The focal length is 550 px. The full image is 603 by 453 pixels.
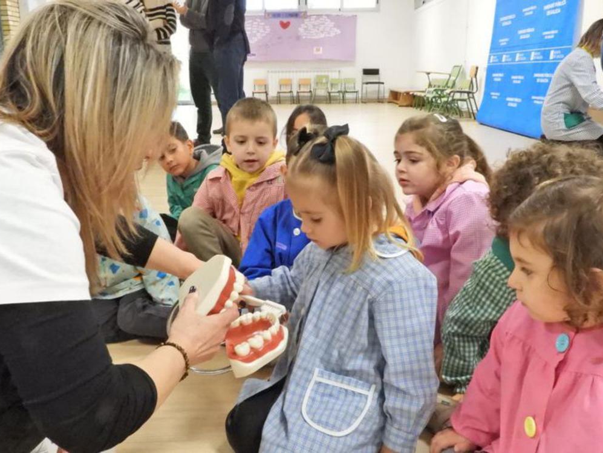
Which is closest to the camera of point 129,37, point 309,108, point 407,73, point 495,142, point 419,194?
point 129,37

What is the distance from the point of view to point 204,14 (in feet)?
10.3

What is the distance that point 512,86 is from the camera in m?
6.84

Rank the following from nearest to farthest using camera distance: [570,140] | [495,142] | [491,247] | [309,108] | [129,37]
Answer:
1. [129,37]
2. [491,247]
3. [309,108]
4. [570,140]
5. [495,142]

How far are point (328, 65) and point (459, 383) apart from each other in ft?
42.1

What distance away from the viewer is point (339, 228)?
1159 mm

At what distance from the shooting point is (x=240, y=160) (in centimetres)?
209

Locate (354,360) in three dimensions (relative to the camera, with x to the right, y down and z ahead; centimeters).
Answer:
(11, 29, 117)

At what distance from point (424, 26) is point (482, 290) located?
11.8 m

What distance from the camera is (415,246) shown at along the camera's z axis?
4.12ft

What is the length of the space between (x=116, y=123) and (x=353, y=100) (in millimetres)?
13344

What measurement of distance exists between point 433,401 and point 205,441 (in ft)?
1.93

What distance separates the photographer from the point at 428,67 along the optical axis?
471 inches

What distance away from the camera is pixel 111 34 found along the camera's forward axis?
0.77 meters

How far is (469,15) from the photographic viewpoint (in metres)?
9.05

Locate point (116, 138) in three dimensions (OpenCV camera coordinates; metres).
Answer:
(-0.26, -0.12, 0.78)

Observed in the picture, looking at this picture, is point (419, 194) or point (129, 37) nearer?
point (129, 37)

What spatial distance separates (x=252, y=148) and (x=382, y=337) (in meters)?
1.14

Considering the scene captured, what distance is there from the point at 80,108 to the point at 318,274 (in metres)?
0.67

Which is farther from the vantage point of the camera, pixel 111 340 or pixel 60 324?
pixel 111 340

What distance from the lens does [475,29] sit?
874 centimetres

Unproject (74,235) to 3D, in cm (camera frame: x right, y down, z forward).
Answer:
(-29, 1, 70)
